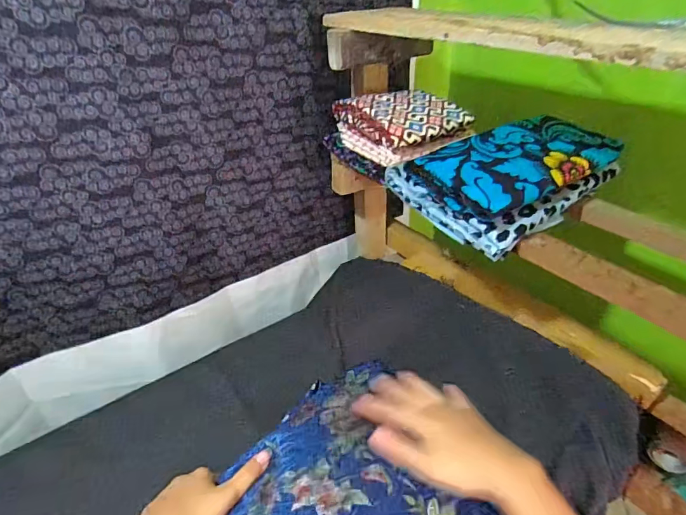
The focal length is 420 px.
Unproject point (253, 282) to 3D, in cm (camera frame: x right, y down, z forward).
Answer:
(-18.5, 5.2, 86.8)

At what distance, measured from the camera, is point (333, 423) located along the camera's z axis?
0.428 metres

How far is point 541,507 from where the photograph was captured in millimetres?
325

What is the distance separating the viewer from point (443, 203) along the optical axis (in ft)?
1.741

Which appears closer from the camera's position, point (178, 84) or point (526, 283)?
point (178, 84)

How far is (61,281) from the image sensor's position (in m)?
0.659

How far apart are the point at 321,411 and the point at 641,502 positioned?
39.9 cm

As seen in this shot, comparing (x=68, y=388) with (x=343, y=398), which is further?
(x=68, y=388)

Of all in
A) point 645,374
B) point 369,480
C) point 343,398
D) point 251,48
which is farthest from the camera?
point 251,48

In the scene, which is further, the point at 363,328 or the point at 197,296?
the point at 197,296

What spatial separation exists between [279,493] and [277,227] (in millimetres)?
554

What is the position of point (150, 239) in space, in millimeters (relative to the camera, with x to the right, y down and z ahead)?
(-318, -30, 698)

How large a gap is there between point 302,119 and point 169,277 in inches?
14.68

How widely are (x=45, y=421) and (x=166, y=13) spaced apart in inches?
27.30

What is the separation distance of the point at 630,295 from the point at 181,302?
0.697 m

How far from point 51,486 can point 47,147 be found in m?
0.426

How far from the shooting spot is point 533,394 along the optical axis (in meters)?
0.551

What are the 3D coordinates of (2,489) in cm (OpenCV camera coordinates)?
(-39.6, 26.9, 49.0)

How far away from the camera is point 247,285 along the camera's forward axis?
86.2 cm

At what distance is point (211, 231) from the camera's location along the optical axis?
30.20 inches

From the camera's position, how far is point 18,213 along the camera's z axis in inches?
23.03

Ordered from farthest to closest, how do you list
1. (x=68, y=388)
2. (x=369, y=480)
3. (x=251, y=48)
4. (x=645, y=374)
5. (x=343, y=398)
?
(x=68, y=388)
(x=251, y=48)
(x=645, y=374)
(x=343, y=398)
(x=369, y=480)

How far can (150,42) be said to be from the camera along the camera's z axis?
58.0cm
